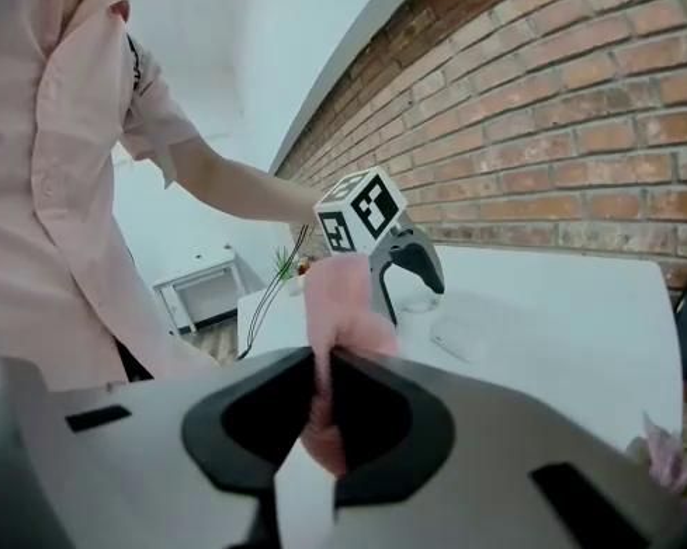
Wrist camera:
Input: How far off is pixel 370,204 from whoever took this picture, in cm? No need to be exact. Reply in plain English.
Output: The estimated depth of pixel 370,204 from the camera is 20 cm.
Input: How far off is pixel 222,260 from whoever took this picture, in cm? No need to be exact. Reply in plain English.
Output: The estimated depth of pixel 222,260 from the camera is 199 cm.
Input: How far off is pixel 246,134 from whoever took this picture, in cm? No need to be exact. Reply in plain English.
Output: The estimated depth of pixel 246,134 from the camera is 206 cm.
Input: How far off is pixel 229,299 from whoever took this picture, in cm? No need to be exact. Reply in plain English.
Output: The estimated depth of pixel 229,299 from the camera is 227 cm.
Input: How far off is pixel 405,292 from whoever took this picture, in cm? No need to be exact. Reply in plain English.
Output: The estimated depth of pixel 405,292 from the camera is 42 cm.
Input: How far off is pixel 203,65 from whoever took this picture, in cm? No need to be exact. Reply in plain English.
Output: The estimated depth of pixel 203,65 from the camera is 155 cm.
